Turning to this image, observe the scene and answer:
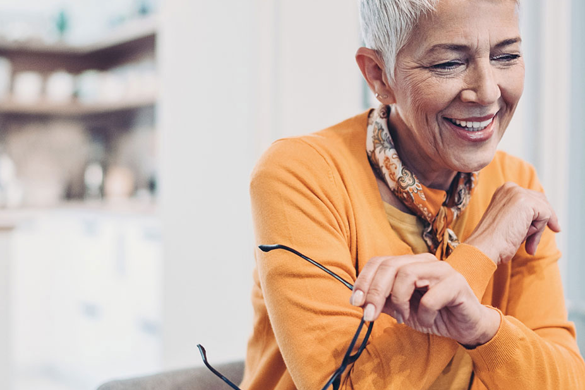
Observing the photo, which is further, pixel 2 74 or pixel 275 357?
pixel 2 74

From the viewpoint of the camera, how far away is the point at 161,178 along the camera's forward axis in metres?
2.38

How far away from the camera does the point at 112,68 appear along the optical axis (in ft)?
18.2

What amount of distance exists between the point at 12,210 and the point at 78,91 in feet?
3.02

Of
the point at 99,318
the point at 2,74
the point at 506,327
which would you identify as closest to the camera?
the point at 506,327

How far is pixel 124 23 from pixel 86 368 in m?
2.08

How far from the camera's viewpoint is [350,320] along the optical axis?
0.96m

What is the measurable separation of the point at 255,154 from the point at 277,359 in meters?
1.08

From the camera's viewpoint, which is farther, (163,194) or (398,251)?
(163,194)

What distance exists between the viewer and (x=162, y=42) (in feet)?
7.95

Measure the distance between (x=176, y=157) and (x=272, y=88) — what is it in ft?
1.34

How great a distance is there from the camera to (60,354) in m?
4.93

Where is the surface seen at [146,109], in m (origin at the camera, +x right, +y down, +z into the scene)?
(-0.94, -0.56, 5.16)

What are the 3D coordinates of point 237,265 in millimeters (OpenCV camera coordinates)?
(-151, 197, 2216)

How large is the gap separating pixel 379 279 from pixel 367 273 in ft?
0.06

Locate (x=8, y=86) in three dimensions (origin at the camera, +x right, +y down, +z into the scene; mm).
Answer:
(-1929, -736, 5491)

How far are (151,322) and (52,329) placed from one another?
140cm

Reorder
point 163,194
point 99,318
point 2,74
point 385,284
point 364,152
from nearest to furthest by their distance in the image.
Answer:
point 385,284 < point 364,152 < point 163,194 < point 99,318 < point 2,74

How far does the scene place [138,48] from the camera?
16.9 feet

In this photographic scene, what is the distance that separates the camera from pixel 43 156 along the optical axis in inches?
221

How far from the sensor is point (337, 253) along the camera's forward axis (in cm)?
103

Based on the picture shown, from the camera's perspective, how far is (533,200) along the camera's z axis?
3.52 feet

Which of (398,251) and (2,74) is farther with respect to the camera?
(2,74)
